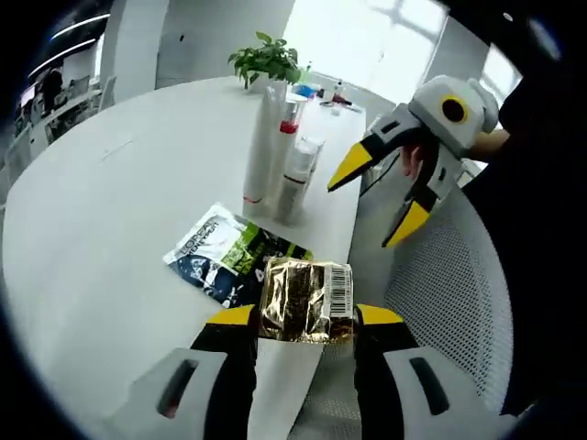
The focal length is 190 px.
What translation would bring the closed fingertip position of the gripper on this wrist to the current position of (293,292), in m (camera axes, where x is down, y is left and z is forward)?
(0.000, 0.001, 0.004)

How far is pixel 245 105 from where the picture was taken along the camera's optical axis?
65.6 centimetres

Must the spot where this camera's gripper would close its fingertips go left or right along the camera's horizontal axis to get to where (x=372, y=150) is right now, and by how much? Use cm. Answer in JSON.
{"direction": "right", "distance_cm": 6.8}

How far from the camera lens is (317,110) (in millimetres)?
867

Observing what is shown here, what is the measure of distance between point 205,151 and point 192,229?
0.710ft

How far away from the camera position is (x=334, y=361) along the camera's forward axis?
18.1cm

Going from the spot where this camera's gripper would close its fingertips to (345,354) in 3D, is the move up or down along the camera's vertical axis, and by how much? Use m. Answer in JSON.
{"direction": "down", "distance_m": 0.109}

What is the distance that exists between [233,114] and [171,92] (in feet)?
1.852

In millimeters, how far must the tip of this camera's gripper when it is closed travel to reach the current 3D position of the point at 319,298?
19

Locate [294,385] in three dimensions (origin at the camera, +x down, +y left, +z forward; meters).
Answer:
(0.173, 0.003, 0.148)

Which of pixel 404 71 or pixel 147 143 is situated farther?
pixel 404 71

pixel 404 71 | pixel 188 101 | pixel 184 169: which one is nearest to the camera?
pixel 184 169

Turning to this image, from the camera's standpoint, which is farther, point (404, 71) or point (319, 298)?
point (404, 71)

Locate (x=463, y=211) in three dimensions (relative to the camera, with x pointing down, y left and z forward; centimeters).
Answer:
(-1.2, -21.8, 18.6)

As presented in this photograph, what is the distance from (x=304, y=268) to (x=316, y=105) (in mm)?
1057

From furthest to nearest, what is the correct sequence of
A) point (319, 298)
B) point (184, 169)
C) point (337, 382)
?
point (184, 169), point (337, 382), point (319, 298)

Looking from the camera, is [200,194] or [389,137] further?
[200,194]

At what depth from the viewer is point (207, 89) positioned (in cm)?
78.9

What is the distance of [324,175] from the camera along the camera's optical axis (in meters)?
0.422

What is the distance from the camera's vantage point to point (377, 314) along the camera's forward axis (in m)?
0.089

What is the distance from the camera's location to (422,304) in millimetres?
173

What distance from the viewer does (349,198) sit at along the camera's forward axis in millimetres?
388

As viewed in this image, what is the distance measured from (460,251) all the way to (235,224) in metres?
0.294

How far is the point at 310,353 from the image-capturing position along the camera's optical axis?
0.178 meters

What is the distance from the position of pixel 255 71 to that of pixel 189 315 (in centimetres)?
102.6

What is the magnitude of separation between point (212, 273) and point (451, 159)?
0.292m

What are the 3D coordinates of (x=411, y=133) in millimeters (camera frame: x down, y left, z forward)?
(-87, -114, 157)
